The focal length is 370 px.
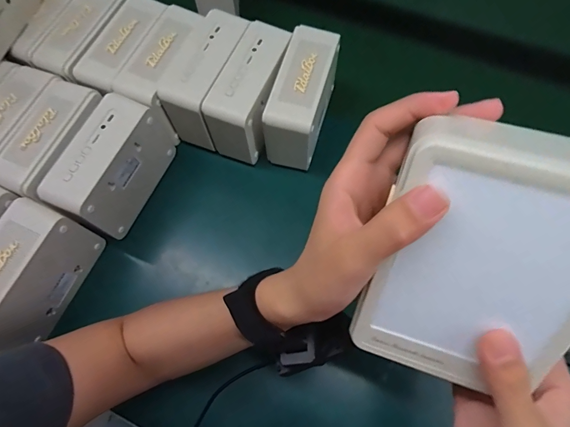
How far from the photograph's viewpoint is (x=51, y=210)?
1.212ft

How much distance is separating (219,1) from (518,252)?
50.5cm

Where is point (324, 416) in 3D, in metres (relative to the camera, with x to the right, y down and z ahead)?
(0.044, 0.228, 0.419)

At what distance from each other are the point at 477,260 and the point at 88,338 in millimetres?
307

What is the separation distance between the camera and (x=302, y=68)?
1.351 ft

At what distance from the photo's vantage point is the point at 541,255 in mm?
173

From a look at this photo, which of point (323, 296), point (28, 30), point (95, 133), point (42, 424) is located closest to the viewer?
point (323, 296)

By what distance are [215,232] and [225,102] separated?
0.168 meters

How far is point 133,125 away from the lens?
1.310 feet

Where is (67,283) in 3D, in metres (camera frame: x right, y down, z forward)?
(-0.243, 0.078, 0.416)

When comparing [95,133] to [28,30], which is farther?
[28,30]

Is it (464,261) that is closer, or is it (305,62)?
(464,261)

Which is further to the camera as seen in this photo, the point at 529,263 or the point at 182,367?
the point at 182,367

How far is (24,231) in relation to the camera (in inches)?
14.12

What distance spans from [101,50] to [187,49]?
0.329 feet

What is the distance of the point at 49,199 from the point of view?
0.373 metres

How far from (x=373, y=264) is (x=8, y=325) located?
0.365 metres

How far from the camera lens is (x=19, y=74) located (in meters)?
0.431

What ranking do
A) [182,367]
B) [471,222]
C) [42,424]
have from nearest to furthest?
[471,222] → [42,424] → [182,367]

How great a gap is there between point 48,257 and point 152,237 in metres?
0.122

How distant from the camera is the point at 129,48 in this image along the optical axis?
43.8 cm

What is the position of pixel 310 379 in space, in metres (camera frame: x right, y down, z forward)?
(0.030, 0.195, 0.437)

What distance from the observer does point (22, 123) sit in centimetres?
40.3
